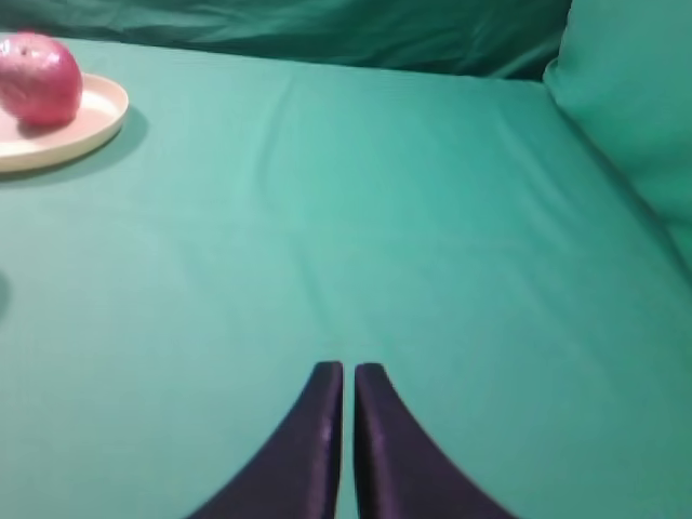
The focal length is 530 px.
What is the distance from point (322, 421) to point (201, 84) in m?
0.595

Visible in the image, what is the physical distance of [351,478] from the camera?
0.873 feet

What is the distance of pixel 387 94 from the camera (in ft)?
2.083

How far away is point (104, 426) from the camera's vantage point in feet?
0.913

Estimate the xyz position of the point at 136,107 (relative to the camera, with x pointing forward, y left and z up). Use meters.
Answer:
(0.565, 0.220, 0.149)

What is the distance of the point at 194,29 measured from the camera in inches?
28.32

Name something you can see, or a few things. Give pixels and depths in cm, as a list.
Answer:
- plate (88, 123): 52.0 cm

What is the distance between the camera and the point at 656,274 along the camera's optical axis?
0.403 m

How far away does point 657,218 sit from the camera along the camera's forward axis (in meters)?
0.456

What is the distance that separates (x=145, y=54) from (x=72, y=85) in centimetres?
21.1

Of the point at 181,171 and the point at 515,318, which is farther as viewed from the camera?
the point at 181,171

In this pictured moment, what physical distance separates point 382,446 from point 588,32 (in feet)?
1.876

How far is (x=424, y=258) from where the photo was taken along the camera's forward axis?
1.311 feet

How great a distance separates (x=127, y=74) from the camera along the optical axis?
633 mm

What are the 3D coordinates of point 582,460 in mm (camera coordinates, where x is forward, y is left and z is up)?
(280, -114, -103)

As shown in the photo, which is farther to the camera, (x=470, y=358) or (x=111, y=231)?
(x=111, y=231)

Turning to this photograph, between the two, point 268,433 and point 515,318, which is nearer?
point 268,433

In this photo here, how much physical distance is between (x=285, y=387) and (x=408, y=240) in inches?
6.33
